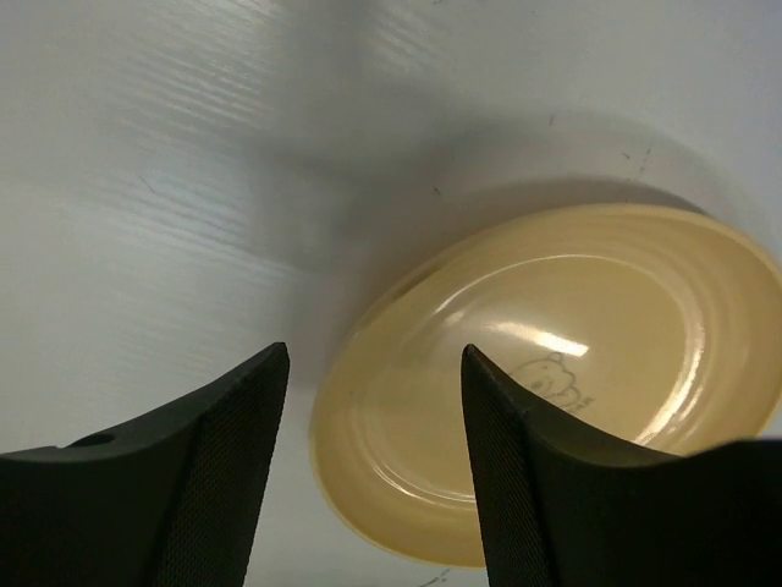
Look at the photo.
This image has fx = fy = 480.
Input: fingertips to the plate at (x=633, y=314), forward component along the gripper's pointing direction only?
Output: ~3.7cm.
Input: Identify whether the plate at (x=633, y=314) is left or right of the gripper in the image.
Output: Right.
